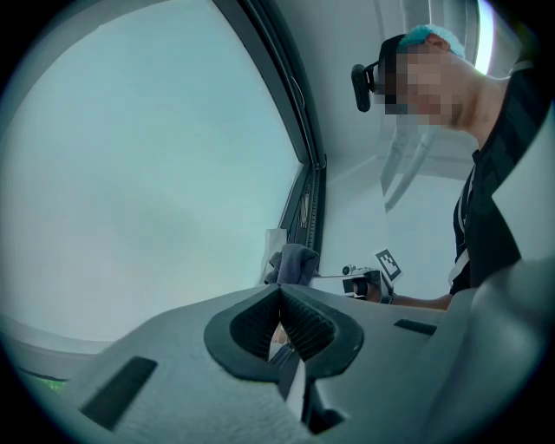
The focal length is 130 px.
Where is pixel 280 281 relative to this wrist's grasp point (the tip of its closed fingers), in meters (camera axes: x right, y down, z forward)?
(-0.004, 0.025, 0.047)

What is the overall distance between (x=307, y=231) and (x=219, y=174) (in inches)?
14.53

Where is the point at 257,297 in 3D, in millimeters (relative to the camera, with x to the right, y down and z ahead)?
(-14, 53, 82)

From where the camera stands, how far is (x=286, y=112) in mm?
384

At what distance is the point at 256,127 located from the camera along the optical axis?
323 mm

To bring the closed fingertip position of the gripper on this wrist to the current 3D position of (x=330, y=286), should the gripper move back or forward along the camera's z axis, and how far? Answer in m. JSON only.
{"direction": "forward", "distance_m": 0.053}

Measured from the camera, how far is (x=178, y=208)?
20.3 centimetres

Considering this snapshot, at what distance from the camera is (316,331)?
0.204ft

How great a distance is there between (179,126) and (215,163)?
10.2 cm

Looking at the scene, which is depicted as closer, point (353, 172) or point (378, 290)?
point (378, 290)

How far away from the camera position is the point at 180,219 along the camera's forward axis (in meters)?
0.212

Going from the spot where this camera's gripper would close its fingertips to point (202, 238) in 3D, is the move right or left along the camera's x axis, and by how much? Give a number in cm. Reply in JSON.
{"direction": "left", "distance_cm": 17.0}

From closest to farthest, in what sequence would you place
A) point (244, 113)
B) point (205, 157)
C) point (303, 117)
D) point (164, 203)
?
point (164, 203) → point (205, 157) → point (244, 113) → point (303, 117)

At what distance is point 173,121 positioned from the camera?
15.2cm

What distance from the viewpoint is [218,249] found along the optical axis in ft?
0.998

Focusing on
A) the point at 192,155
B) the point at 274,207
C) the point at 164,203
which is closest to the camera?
the point at 164,203

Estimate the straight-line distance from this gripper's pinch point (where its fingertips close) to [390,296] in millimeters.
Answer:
176

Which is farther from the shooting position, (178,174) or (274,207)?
(274,207)

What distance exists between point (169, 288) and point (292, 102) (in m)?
0.599

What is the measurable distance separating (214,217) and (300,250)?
0.690 feet

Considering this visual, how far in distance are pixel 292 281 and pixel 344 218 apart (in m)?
0.453

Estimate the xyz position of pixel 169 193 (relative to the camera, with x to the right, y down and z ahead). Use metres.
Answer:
(-0.184, -0.045, 0.185)

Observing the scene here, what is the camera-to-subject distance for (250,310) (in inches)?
2.71

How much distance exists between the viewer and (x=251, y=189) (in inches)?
14.50

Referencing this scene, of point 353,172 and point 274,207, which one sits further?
point 353,172

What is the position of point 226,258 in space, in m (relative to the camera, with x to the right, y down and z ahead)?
(-0.136, 0.105, 0.330)

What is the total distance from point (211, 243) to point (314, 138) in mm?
504
